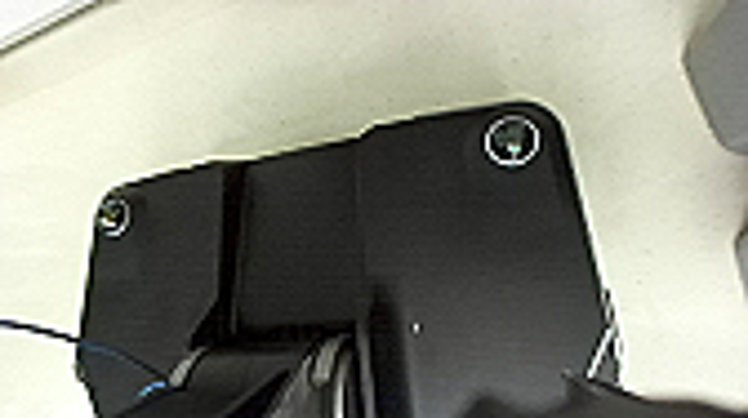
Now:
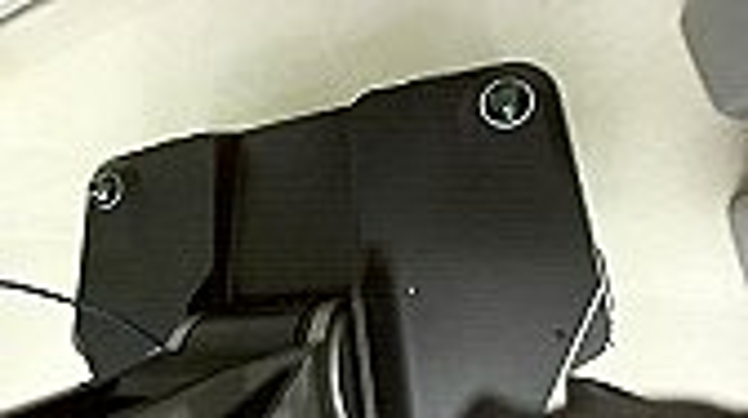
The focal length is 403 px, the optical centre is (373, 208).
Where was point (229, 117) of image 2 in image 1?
[237, 144]
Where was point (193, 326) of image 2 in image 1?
[198, 359]
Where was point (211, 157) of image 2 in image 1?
[219, 187]
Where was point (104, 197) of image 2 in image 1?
[112, 225]
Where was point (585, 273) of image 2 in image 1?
[593, 314]
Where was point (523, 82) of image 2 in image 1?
[528, 121]
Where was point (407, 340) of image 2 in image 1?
[411, 379]
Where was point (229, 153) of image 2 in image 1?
[236, 182]
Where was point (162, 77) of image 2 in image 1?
[171, 103]
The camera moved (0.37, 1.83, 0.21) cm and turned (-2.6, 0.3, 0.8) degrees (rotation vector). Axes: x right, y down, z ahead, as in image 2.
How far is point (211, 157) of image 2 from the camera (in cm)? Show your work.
Match in image 1: (219, 187)
Lens distortion: small
With the camera's turn undone = (219, 187) rotated by (2.6, -0.3, -0.8) degrees = (216, 171)
Parallax in y = 171 - 157 = 14 px
Pixels from centre = 171 - 208 = -37 px
Depth = (focal length · move down - pixels from centre · move ahead) / parallax = (403 · 1.83 - (-37) · 0.21) / 14 = (737.49 - (-7.77)) / 14 = 745.26 / 14 = 53.2 cm
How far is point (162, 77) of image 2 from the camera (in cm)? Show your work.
Match in image 1: (171, 103)
Lens distortion: small
With the camera's turn undone = (171, 103) rotated by (2.6, -0.3, -0.8) degrees = (164, 86)
Parallax in y = 86 - 77 = 9 px, too small to triangulate
Depth by eye ≈ 90.0 cm
